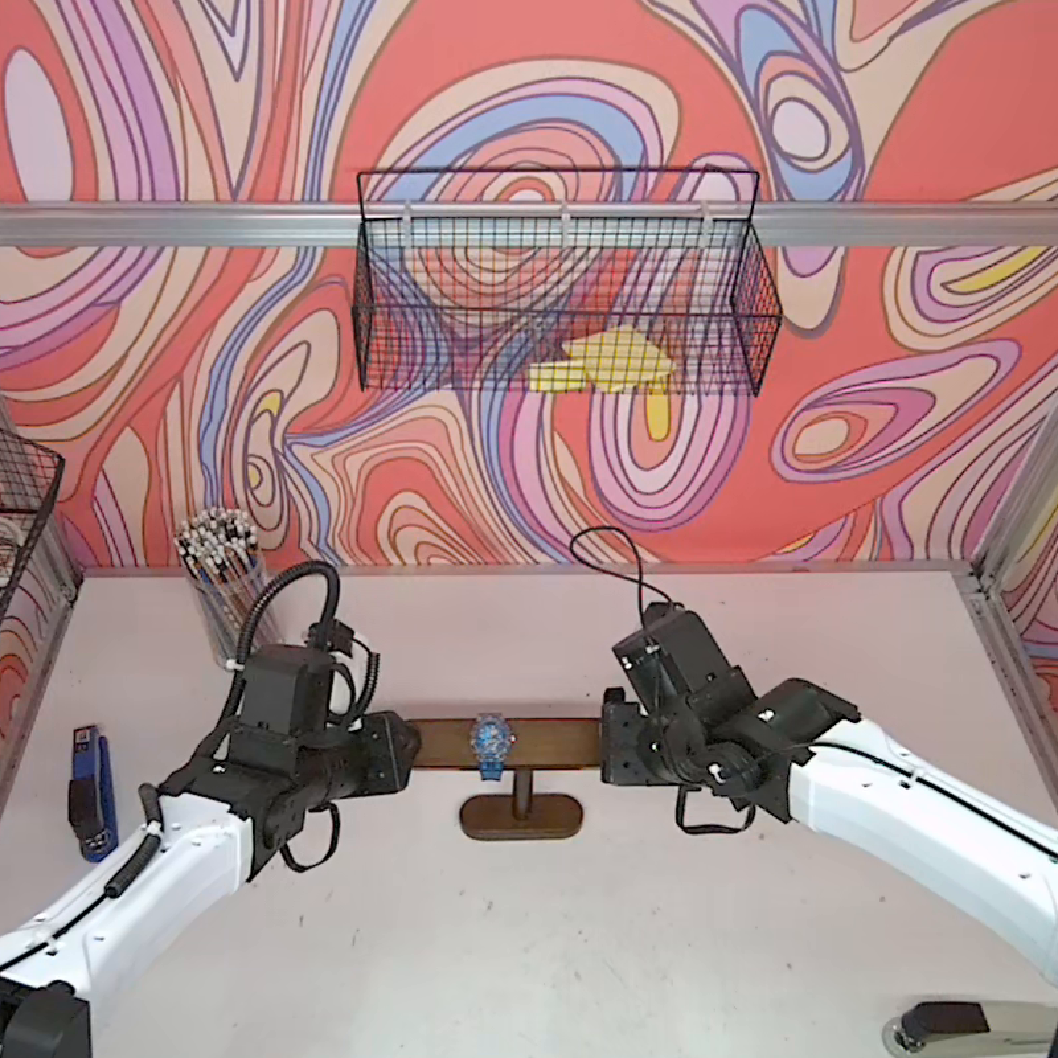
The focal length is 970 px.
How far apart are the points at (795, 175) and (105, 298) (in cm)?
68.6
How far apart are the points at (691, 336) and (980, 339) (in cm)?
30.8
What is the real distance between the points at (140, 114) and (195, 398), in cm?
29.2
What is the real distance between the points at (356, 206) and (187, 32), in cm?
18.8
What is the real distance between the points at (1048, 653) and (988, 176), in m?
0.555
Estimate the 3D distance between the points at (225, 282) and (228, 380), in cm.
11.4
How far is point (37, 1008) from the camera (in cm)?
43.9
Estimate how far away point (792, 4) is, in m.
0.805
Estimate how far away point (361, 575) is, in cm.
126.1
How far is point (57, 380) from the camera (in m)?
1.059
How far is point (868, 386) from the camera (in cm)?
107.7
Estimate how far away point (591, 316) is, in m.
1.014
